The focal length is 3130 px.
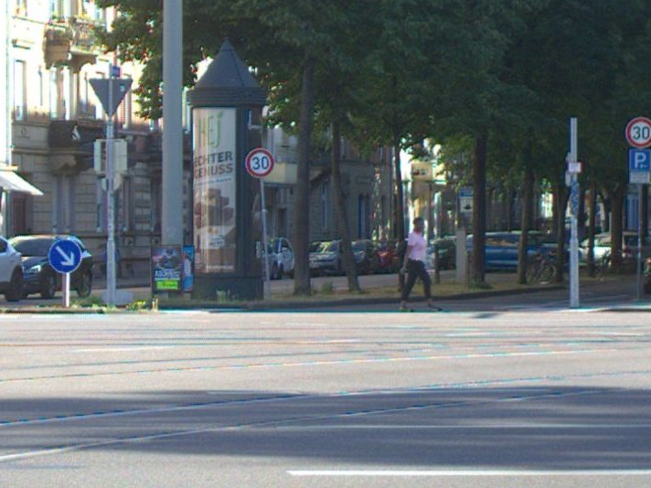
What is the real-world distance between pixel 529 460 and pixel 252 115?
47253 millimetres

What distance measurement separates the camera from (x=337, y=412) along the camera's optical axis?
21623 mm

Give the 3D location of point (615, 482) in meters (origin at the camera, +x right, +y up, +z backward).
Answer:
(1.55, -1.27, -16.85)

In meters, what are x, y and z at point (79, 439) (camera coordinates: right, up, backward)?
(-1.49, -1.18, -18.95)

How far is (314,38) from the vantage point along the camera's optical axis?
231ft

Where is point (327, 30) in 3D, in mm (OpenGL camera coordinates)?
(50, 4581, -67832)

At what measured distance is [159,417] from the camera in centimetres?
2111

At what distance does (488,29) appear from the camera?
2731 inches

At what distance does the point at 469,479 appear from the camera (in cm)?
1682

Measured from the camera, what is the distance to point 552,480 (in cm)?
1693

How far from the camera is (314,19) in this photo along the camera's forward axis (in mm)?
67555

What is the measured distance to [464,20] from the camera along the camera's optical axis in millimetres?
69089

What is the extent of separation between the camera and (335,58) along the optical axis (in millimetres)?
70414
